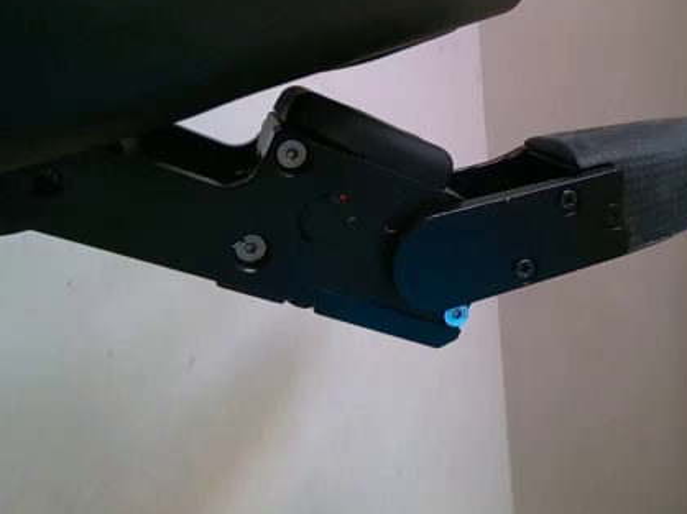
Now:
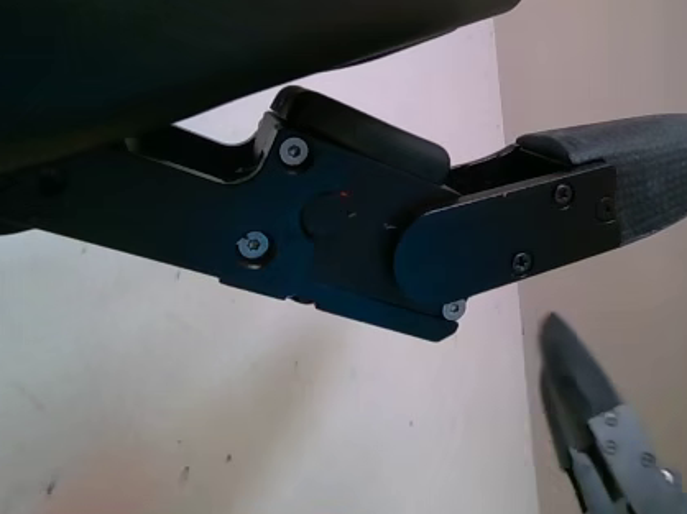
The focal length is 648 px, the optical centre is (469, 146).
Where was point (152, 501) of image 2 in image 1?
out of view
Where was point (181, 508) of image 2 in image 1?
out of view
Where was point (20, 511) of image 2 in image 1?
out of view
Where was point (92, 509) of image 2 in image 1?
out of view
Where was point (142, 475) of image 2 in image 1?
out of view
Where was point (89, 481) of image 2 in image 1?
out of view
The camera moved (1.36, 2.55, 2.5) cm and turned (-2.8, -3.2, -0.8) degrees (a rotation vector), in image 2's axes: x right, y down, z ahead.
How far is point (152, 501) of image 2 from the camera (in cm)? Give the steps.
Match in image 1: out of view, so can't triangulate
Depth ≈ 23.3 cm
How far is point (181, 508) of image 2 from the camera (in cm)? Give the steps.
Match in image 1: out of view, so can't triangulate
Depth ≈ 24.3 cm
